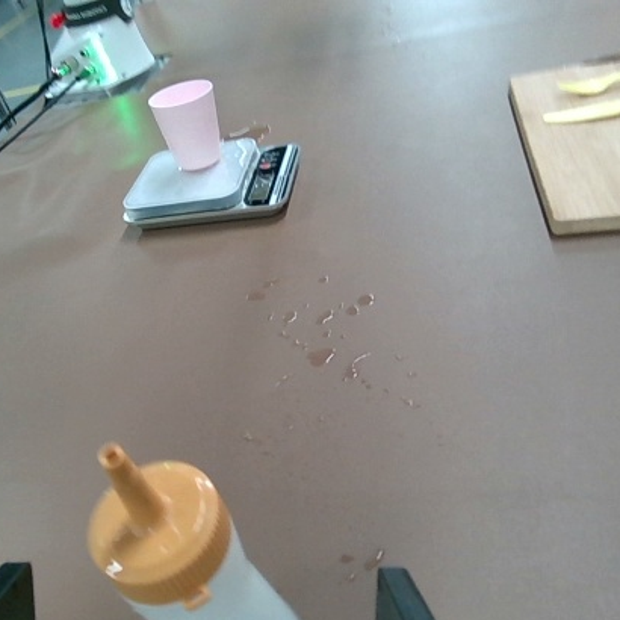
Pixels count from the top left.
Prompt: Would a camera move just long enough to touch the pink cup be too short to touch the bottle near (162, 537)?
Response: no

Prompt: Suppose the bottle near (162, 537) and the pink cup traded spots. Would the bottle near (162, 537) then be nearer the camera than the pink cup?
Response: no

